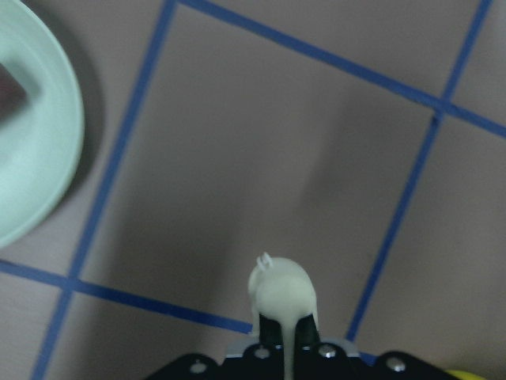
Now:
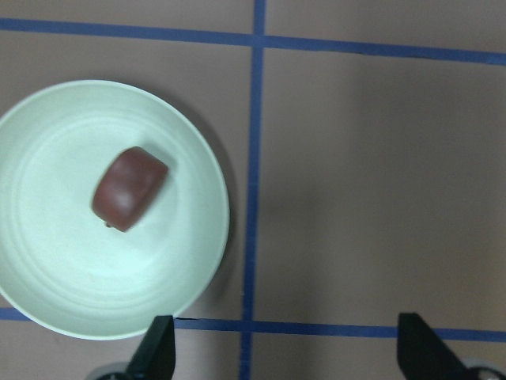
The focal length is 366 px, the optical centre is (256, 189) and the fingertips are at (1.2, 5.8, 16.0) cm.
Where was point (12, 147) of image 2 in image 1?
out of view
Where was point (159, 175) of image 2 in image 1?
[10, 98]
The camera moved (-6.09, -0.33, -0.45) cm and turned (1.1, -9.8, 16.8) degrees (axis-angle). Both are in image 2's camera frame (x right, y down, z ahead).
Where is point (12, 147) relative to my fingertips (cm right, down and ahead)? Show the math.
In image 1: out of view, so can't triangulate
Depth by eye ≈ 29.0 cm
Right of the camera = (x - centre x) * depth / focal length = (12 - 256) * 29.0 / 366 = -19.3 cm
Down from the camera = (y - centre y) * depth / focal length = (147 - 189) * 29.0 / 366 = -3.3 cm
From the fingertips = (right, down, depth) - fingertips = (-19.3, -3.3, 29.0) - (1.2, 5.8, 16.0) = (-20.5, -9.1, 13.0) cm
If I closed now, would that point be between the fingertips? no
